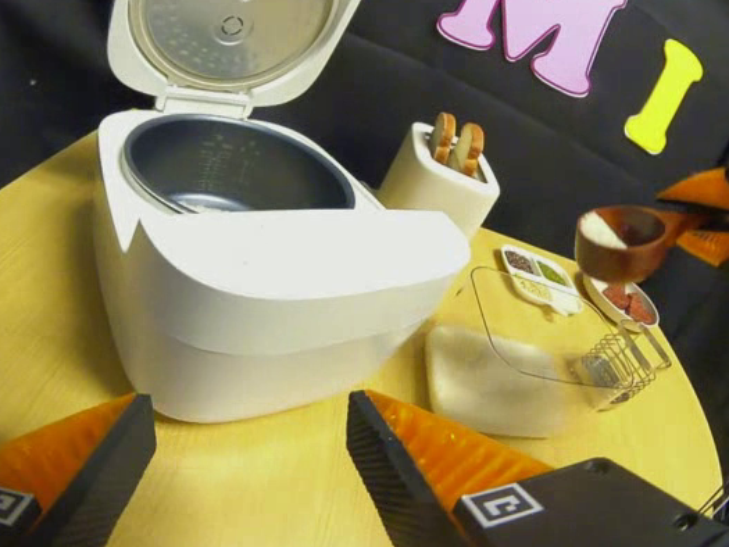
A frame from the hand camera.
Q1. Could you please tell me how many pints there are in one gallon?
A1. There are 8 pints in one gallon.

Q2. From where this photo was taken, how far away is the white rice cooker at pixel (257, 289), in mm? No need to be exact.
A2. 201

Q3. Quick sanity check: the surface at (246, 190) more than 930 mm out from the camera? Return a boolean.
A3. false

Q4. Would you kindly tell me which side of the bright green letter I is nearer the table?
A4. The letter I is actually yellow rather than green, and its lower end is nearer the table.

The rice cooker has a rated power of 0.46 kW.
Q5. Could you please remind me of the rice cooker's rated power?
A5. The rice cooker's rated power is 0.46 kW.

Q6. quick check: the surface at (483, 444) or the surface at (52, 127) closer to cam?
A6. surface at (483, 444)

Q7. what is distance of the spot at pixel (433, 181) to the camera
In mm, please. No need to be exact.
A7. 525

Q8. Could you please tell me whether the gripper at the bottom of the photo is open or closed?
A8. The gripper is open, with its two fingers held well apart.

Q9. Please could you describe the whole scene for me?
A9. A white rice cooker with its lid raised stands on a yellowish wooden table, with a white toaster holding bread slices behind it. To the right are a wire basket, a white divided dish, a bowl of reddish food and a brown scoop holding something white, gripped by orange fingers. Pink and yellow letters hang on a black backdrop, and another gripper's orange and black fingers show at the bottom.

